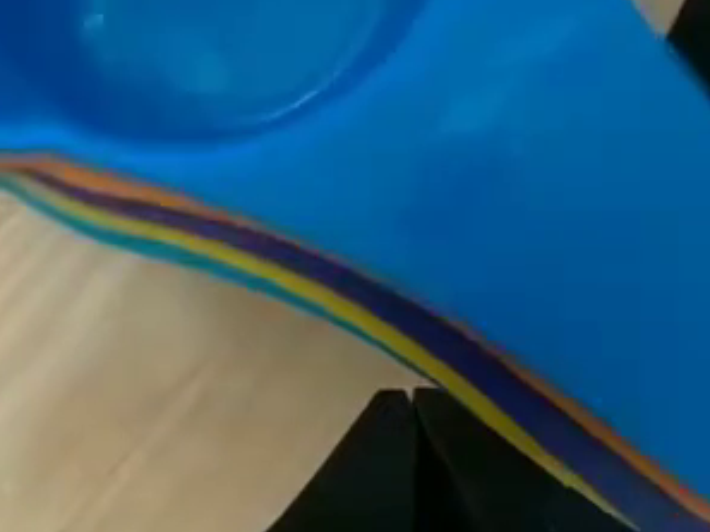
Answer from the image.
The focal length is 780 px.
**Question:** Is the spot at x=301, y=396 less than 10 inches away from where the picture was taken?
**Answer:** yes

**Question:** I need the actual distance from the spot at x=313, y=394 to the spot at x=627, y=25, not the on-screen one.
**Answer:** 3.6 inches

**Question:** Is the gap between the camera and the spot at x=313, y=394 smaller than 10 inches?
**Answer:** yes

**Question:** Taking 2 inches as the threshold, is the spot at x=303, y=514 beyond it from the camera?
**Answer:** yes

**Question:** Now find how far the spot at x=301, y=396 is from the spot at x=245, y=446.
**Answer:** 0.6 inches

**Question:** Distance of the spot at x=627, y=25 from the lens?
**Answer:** 3.2 inches

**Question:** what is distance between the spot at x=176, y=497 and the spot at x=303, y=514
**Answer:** 3.3 inches

